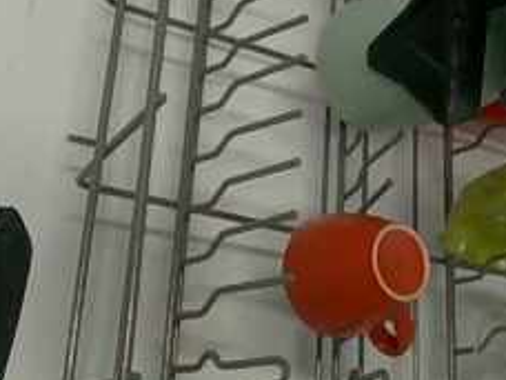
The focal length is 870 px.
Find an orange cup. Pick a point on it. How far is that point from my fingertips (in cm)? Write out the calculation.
Where the fingertips would meet: pixel (270, 233), depth ≈ 14.9 cm
Orange cup: pixel (356, 267), depth ≈ 42.1 cm
Ahead = object depth - fingertip depth = 42.1 - 14.9 = 27.2 cm
Right of the fingertips ≈ 3.0 cm
Down from the fingertips ≈ 4.9 cm
Total distance = √(ahead² + right² + down²) = √(27.2² + 3.0² + 4.9²) = 27.8 cm
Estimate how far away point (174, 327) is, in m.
0.468
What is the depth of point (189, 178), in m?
0.495
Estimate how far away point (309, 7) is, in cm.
58.4
